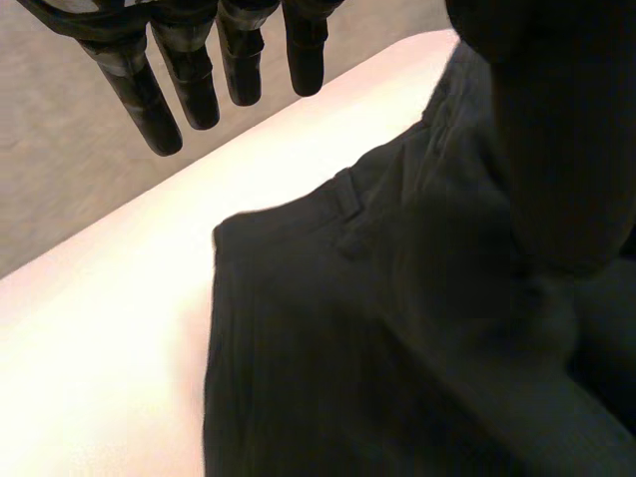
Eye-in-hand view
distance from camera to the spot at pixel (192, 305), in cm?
The spot at pixel (192, 305) sits about 37.4 centimetres away.
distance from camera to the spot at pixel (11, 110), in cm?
The spot at pixel (11, 110) sits about 50.9 centimetres away.
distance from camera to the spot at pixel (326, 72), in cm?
The spot at pixel (326, 72) sits about 80.2 centimetres away.
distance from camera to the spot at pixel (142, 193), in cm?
The spot at pixel (142, 193) sits about 63.6 centimetres away.
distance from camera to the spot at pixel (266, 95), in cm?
The spot at pixel (266, 95) sits about 73.0 centimetres away.
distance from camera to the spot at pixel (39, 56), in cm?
The spot at pixel (39, 56) sits about 51.3 centimetres away.
